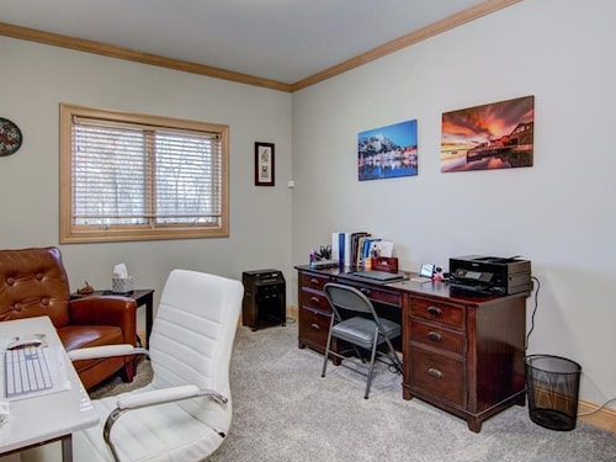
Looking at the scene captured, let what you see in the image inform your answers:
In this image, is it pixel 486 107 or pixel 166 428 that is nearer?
pixel 166 428

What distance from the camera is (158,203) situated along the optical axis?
392 centimetres

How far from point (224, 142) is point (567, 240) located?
10.4 feet

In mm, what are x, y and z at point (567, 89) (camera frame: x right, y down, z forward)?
(1578, -868, 2537)

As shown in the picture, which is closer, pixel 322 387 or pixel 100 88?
pixel 322 387

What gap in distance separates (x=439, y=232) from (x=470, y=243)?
0.88ft

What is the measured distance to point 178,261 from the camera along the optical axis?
403 centimetres

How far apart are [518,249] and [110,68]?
3.67m

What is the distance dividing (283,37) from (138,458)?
3.19 meters

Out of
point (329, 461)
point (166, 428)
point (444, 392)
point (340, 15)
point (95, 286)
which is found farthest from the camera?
point (95, 286)

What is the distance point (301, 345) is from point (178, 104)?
2.64 m

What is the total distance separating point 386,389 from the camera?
293cm

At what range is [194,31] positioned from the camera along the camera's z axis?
3.26 meters

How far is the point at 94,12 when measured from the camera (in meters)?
2.91

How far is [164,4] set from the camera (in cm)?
280

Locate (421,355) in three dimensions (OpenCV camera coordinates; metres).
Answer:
(0.73, 0.80, 2.67)

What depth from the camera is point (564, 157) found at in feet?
8.40

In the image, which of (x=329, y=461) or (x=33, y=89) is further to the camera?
(x=33, y=89)

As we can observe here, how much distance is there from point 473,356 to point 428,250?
1121mm

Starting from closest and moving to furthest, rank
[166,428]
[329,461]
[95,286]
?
[166,428]
[329,461]
[95,286]

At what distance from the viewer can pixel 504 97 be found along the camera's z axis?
9.27ft

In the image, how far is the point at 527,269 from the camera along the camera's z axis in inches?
105

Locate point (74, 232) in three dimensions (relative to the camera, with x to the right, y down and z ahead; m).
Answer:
(-2.05, 0.01, 3.45)
